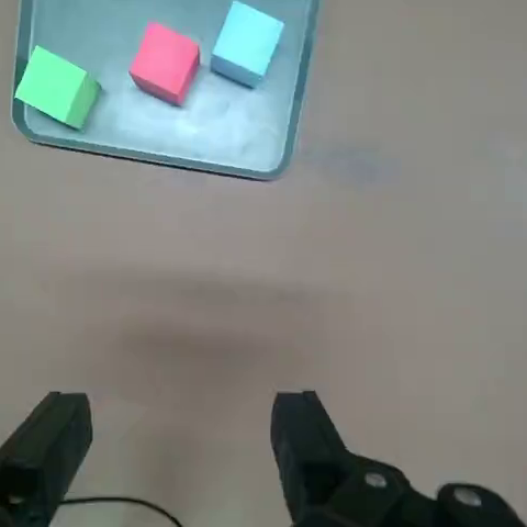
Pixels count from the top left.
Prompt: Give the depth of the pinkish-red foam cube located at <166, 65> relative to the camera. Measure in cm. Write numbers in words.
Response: Forty-six centimetres.

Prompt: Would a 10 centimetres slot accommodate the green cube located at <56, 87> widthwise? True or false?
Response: True.

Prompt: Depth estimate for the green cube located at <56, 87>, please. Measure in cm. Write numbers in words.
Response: Forty-six centimetres.

